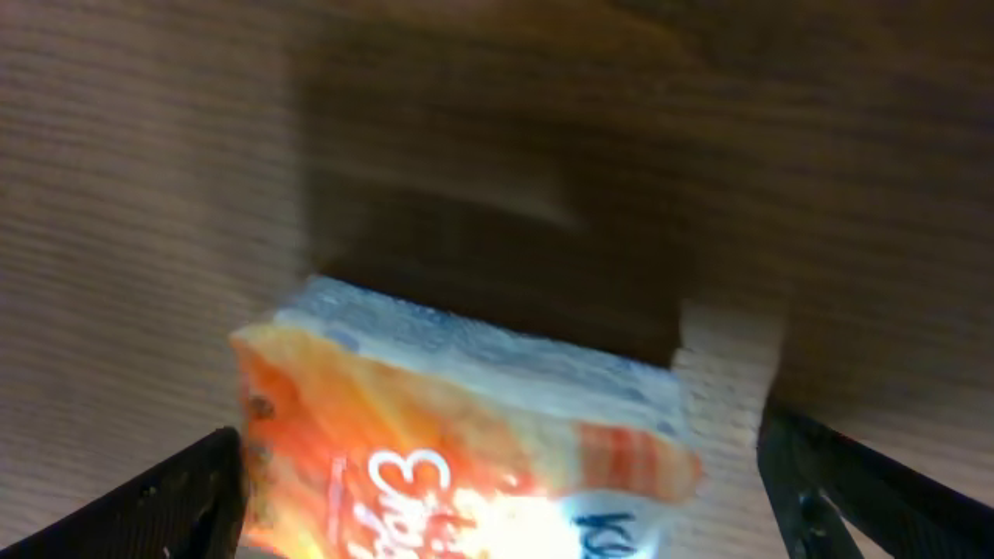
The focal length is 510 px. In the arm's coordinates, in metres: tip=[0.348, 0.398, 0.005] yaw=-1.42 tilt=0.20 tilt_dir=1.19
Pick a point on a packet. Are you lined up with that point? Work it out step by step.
Packet: at (457, 440)
Where the gripper would land: (491, 462)
Error right in the image ≈ -0.003 m
Error up in the image ≈ 0.016 m
Image right, in the arm's axes = (cos(yaw), sin(yaw)) = (cos(-1.42), sin(-1.42)) = (0.150, -0.989)
Image up, in the arm's axes = (-sin(yaw), cos(yaw)) = (0.989, 0.150)
Move = error right × image right + error up × image up = -0.003 × (0.150, -0.989) + 0.016 × (0.989, 0.150) = (0.015, 0.005) m
New position = tip + move = (0.348, 0.398) + (0.015, 0.005) = (0.363, 0.403) m
Length of the move = √(0.015² + 0.005²) = 0.016 m
Lined up (within 0.02 m)? 0.016 < 0.02, so yes
